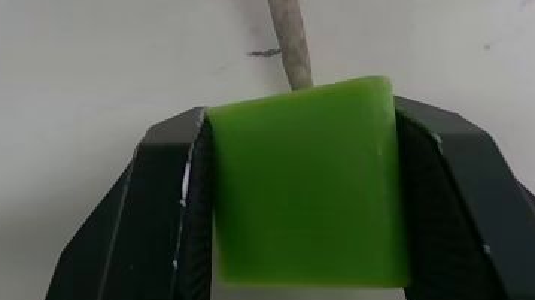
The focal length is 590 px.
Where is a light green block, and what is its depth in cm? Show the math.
Pixel: (309, 181)
Endpoints: (301, 92), (315, 285)
Span in the image = sqrt((315 - 301)**2 + (285 - 92)**2) = 194 px
Physical span ~ 2.8 cm
Distance = focal length * physical span / span in the image = 590 * 2.8 / 194 = 8.5 cm
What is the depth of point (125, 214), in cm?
6.8
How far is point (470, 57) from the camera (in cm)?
11.3
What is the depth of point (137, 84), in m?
0.112
